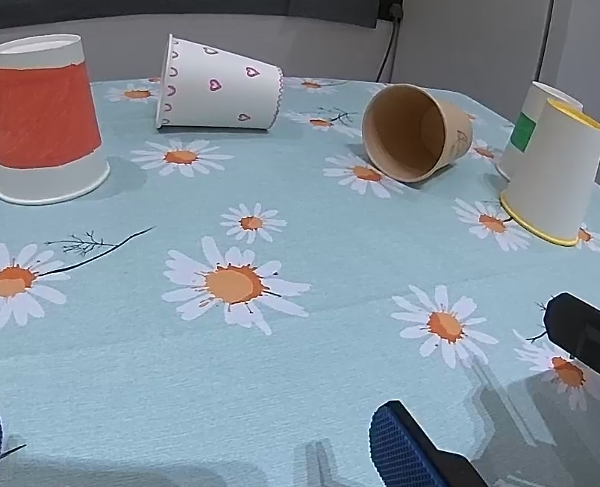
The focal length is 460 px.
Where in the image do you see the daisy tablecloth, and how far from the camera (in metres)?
(155, 344), 0.170 metres

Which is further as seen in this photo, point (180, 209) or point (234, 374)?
point (180, 209)

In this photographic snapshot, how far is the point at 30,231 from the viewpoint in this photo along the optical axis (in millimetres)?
213

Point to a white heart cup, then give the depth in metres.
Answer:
(219, 84), 0.321 metres

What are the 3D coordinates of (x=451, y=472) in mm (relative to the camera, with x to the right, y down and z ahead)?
(33, 45, 83)

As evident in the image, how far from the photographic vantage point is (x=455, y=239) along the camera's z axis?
0.283m

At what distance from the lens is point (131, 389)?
150 mm

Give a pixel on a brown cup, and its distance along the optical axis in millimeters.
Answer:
[416,133], 371 millimeters

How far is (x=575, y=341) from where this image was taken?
5.66 inches

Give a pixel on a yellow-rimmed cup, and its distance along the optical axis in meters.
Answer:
(554,170), 0.298 meters

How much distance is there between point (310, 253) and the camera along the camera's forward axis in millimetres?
241

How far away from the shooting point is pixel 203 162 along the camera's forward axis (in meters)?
0.304

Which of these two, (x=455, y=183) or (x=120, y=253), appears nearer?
(x=120, y=253)

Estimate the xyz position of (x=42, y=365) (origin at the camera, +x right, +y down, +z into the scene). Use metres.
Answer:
(-0.095, 0.046, 0.149)

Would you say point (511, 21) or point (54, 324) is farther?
point (511, 21)

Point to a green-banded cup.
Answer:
[520,132]

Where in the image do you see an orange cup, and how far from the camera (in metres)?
(45, 120), 0.216 metres

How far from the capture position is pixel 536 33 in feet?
2.430

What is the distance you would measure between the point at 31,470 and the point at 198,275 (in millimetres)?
116

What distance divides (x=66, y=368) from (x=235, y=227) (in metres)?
0.122

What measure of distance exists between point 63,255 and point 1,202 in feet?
0.246

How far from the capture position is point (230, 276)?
0.698 feet

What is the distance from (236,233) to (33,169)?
0.121 m
